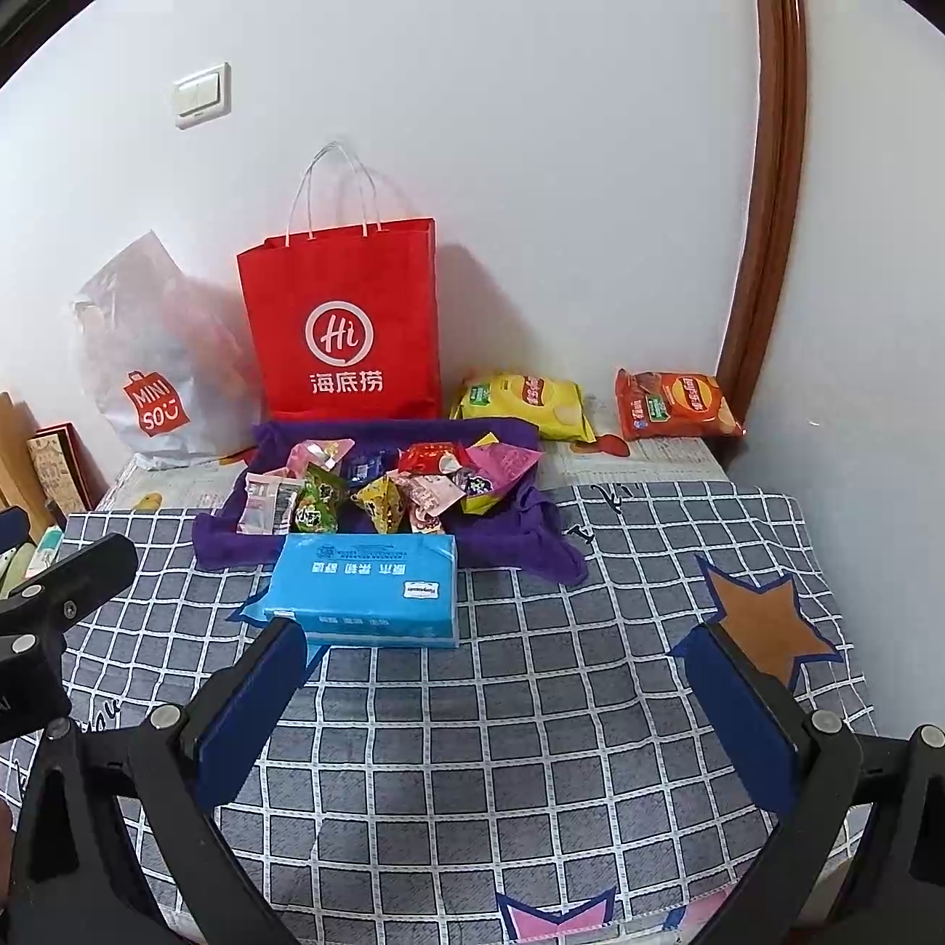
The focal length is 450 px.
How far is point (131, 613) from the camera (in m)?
0.345
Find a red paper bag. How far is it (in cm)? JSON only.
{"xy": [343, 307], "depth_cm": 45.9}
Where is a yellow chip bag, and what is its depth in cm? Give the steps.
Location: (545, 401)
Edges: (461, 397), (583, 413)
Apparent size = √((583 − 461)² + (413 − 397)²) = 123 px
Real size ≈ 16.4 cm
Depth = focal length × real size / apparent size = 450 × 16.4 / 123 = 60.0 cm
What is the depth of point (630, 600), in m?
0.397
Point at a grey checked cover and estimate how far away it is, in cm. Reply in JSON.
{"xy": [529, 779], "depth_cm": 27.3}
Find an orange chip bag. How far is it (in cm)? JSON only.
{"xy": [654, 405], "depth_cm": 60.7}
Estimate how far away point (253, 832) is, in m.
0.219
